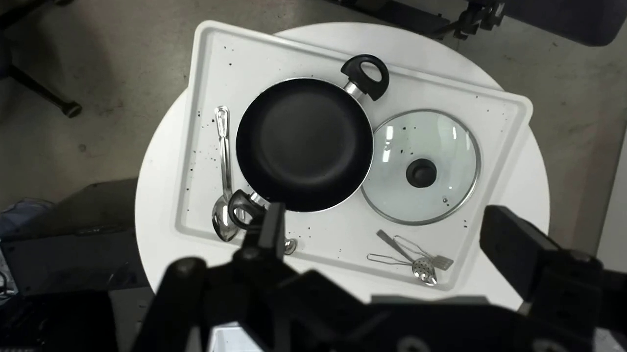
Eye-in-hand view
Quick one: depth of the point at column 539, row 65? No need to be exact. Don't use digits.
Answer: one hundred forty-three centimetres
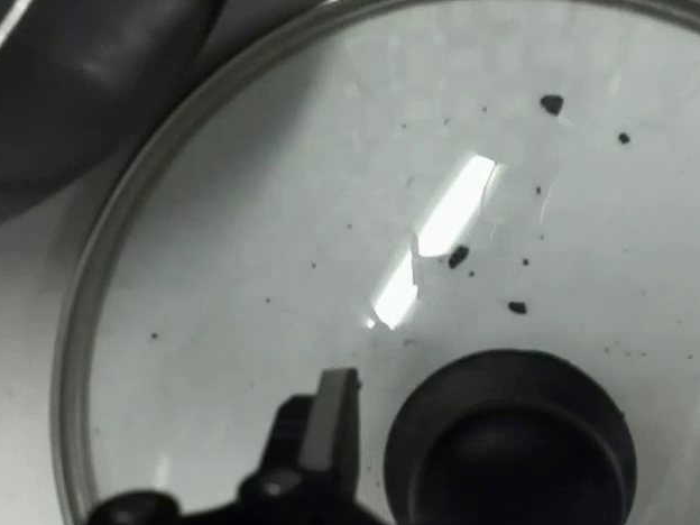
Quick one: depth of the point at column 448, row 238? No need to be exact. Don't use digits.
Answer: twenty-two centimetres
